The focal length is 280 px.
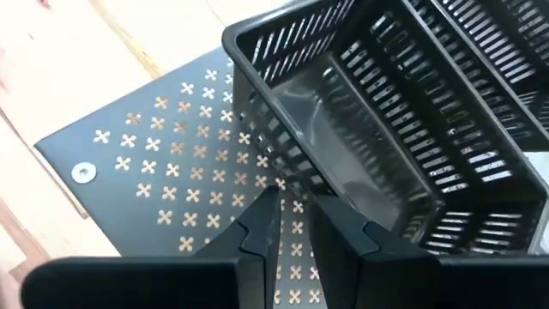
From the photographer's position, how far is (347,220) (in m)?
0.075

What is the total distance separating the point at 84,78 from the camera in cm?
28.1

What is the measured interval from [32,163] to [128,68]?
0.419ft

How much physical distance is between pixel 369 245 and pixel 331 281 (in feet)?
0.076

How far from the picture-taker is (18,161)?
0.245m

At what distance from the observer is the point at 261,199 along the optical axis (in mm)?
91

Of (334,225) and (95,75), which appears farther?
(95,75)

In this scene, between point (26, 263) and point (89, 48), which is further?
point (89, 48)

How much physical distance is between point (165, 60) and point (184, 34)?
4.3cm

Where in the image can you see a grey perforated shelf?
[159,174]

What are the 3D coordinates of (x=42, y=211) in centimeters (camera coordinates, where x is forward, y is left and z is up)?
(24.3, 20.3, -5.0)

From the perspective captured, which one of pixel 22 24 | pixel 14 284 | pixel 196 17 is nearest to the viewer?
pixel 14 284

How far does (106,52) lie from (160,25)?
0.069 metres

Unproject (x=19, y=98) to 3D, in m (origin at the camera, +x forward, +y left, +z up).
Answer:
(0.257, 0.236, 0.052)

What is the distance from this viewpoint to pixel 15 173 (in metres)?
0.242

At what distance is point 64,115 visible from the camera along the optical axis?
0.266 metres

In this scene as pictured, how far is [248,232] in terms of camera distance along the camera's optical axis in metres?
0.069

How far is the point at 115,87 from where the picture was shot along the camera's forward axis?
28.9 centimetres
